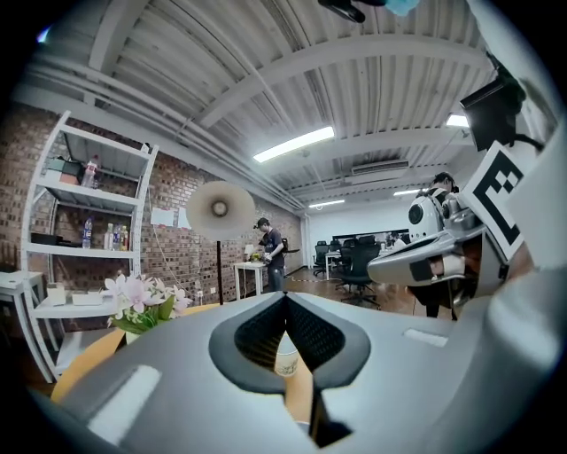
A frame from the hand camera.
Compared to the spot at column 353, row 272, how much farther from the lens is the spot at column 329, row 199? Give it in feet. Number only.
9.0
Compared to the spot at column 255, row 109, how much farther from the lens is the spot at column 338, row 168? Give it in feet. Number only.
5.1
Compared to the spot at column 184, row 134, how much farther from the lens is the spot at column 345, row 265? Give it in feet. Number only.
3.7
I'd like the distance from the camera to the spot at column 370, row 293. Give it in feet. Number only.
7.0
